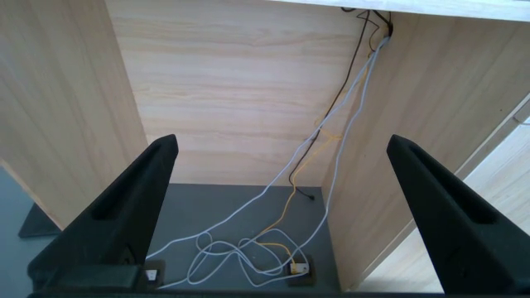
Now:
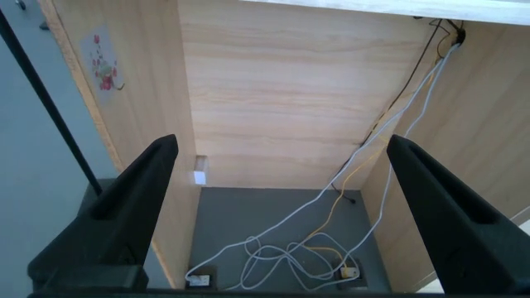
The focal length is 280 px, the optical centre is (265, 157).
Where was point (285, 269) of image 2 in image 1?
[233, 264]
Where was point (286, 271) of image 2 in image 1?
[235, 266]
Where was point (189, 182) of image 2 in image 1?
hidden
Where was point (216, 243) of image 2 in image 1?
[167, 237]
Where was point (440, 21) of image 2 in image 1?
[368, 13]
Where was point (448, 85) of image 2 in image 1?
[381, 79]
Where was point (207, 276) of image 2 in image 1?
[154, 271]
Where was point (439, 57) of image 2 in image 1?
[371, 50]
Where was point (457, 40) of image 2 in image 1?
[388, 34]
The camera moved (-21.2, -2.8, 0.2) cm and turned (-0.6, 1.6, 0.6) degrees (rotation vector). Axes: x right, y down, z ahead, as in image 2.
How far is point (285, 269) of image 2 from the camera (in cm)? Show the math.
Same point in image 1: (233, 264)
Lens distortion: small
Without the rotation = (233, 264) rotated by (0.6, -1.6, -0.6) degrees = (226, 261)
Parallax in x = 226 - 285 = -59 px
Pixels from centre = 226 - 265 = -39 px
Depth = (focal length × move right - pixels from centre × move ahead) / parallax = (280 × (-21.2) - (-39) × 0.2) / (-59) = (-5936 - (-7.8)) / (-59) = -5928.2 / (-59) = 100.5 cm
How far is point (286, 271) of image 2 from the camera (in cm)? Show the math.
Same point in image 1: (235, 266)
Lens distortion: small
Without the rotation = (235, 266) rotated by (0.6, -1.6, -0.6) degrees = (228, 263)
Parallax in x = 228 - 286 = -58 px
Pixels from centre = 228 - 265 = -37 px
Depth = (focal length × move right - pixels from centre × move ahead) / parallax = (280 × (-21.2) - (-37) × 0.2) / (-58) = (-5936 - (-7.4)) / (-58) = -5928.6 / (-58) = 102.2 cm
